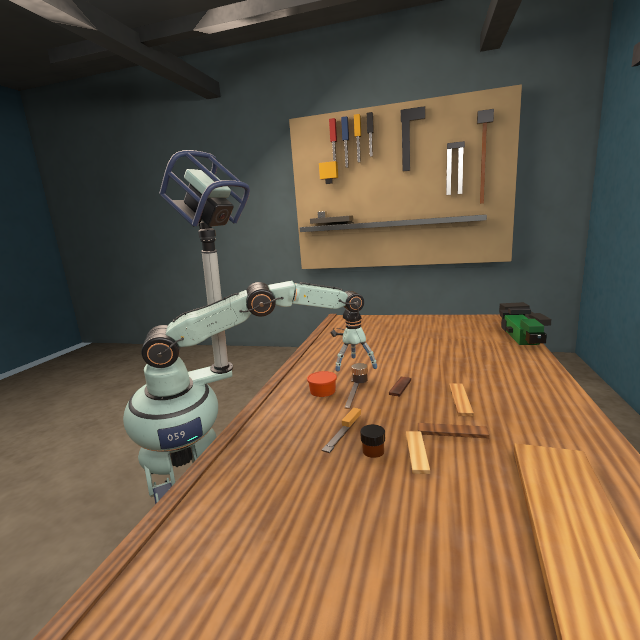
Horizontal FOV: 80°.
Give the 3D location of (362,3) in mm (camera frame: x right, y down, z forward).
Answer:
(363, -2706, 3256)

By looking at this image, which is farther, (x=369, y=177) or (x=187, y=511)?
(x=369, y=177)

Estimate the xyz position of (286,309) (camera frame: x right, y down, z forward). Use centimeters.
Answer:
(-39.5, -12.4, 448.7)

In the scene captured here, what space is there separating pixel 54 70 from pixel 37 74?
0.24m

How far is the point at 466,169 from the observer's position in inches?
138.31

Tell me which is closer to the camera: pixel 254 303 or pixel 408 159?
pixel 254 303

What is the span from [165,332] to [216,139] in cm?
353.9

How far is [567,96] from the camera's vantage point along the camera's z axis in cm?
326.4

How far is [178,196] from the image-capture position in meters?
4.45

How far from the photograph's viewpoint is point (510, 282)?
378.0 centimetres

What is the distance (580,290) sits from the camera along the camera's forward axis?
364.0cm

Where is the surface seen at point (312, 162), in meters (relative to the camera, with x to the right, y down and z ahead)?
(-0.076, -1.592, 3.850)

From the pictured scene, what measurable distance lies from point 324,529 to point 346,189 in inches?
137.83

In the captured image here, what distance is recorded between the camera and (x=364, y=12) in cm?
340.4

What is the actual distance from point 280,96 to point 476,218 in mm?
2300

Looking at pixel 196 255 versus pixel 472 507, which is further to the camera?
pixel 196 255

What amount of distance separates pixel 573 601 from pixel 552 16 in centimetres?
418.0

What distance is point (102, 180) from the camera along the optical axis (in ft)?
15.26

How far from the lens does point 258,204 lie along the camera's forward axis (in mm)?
4228

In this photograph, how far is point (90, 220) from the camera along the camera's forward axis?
485.4 cm

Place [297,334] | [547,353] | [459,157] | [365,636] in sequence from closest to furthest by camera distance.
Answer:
[365,636] → [547,353] → [459,157] → [297,334]

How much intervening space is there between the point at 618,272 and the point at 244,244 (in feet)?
11.60

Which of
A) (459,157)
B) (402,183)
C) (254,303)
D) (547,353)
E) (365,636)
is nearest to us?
(365,636)
